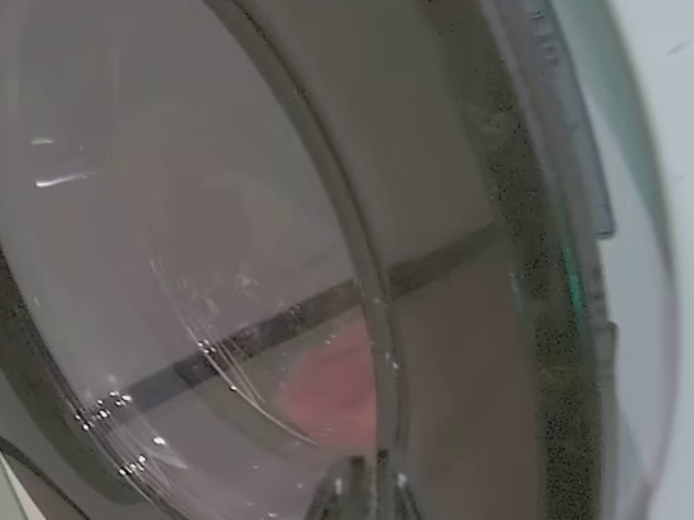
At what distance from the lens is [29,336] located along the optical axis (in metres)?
0.461

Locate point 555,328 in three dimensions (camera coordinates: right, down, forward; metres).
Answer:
(0.052, 0.018, 0.177)

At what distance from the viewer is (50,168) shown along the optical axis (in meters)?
0.402

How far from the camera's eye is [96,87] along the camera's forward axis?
354 millimetres

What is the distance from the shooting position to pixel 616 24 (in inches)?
7.12

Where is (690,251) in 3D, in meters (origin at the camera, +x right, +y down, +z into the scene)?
(0.089, -0.002, 0.187)

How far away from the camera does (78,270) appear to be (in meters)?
0.439

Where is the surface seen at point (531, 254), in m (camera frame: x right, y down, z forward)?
(0.044, -0.001, 0.175)

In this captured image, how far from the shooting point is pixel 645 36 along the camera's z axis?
178 millimetres

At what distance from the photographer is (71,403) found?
1.527ft

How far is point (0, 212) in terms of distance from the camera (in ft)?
1.413

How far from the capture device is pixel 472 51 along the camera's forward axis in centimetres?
17.3

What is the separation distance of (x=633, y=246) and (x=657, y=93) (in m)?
0.043
